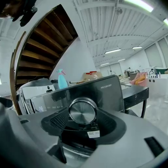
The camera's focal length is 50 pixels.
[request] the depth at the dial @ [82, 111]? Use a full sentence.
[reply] Measured from the camera, the dial @ [82, 111] is 0.3ft away.
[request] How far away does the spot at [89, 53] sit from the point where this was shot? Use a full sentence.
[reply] The spot at [89, 53] sits 6.9ft from the camera.
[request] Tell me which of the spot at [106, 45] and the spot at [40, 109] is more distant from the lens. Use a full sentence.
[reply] Depth comparison of the spot at [106, 45] and the spot at [40, 109]: the farther is the spot at [106, 45].
